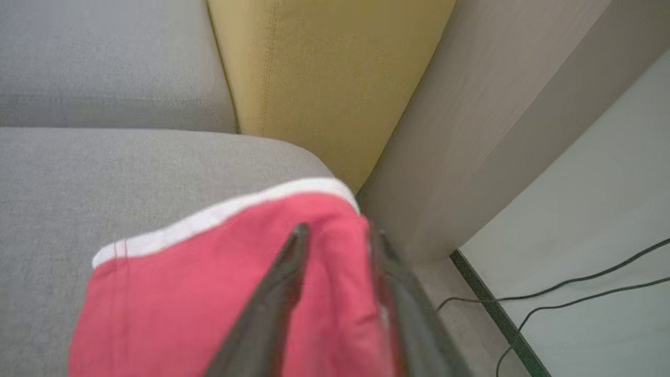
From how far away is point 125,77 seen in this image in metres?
0.373

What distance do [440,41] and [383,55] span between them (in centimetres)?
12.1

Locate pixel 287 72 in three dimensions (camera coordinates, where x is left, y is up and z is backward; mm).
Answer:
(72, 203, -379)

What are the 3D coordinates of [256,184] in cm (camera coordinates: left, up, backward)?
(8.5, 2.7, -27.5)

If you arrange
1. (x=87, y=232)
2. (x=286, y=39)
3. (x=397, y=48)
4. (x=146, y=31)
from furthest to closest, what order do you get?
(x=146, y=31) > (x=397, y=48) > (x=286, y=39) > (x=87, y=232)

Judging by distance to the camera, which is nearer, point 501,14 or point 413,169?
point 501,14

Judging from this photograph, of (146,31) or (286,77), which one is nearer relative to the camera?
(286,77)

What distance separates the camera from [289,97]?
404mm

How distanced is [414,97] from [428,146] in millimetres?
98

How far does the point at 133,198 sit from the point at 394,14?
15.35 inches

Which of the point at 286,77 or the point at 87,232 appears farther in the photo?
the point at 286,77

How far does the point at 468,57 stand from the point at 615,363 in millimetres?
679

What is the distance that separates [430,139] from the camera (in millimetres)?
496

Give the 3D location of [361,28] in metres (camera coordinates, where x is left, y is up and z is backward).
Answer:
(-0.037, 0.252, -0.353)

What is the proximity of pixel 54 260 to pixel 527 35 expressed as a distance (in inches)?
21.67

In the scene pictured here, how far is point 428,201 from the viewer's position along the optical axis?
53.4cm

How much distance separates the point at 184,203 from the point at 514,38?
18.40 inches

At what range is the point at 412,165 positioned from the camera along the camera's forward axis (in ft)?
1.774

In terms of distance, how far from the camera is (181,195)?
0.232m

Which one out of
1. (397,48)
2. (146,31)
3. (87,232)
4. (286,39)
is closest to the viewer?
(87,232)

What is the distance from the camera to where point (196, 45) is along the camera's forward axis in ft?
1.714

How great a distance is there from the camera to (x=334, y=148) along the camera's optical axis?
0.496 m

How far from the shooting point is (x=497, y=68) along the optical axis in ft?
1.242
